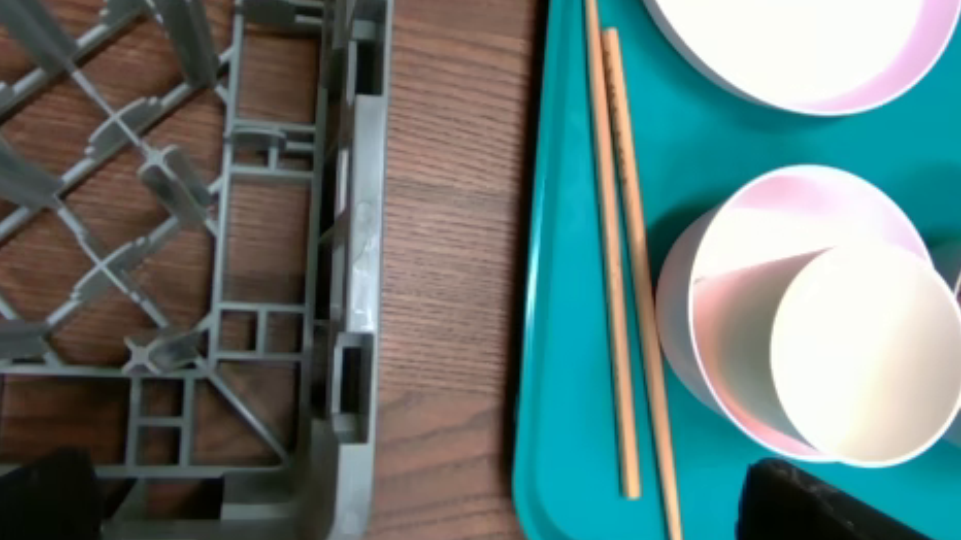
The distance separating the small white cup at pixel (867, 345) from the fingertips is 204 millimetres.
